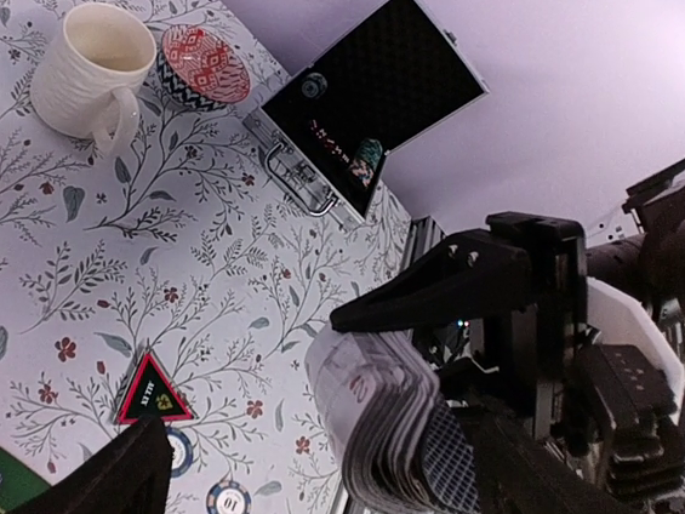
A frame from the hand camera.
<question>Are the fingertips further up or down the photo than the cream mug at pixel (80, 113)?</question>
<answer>Down.</answer>
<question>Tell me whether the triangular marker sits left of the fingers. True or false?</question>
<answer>True.</answer>
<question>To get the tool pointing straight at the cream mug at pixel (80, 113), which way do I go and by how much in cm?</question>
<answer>20.0 left, then 5.1 up</answer>
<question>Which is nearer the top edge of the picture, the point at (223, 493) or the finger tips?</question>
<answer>The finger tips.</answer>
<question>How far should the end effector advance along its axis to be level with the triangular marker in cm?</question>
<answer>13.1</answer>
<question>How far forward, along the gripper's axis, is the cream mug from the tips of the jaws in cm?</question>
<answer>24.3</answer>
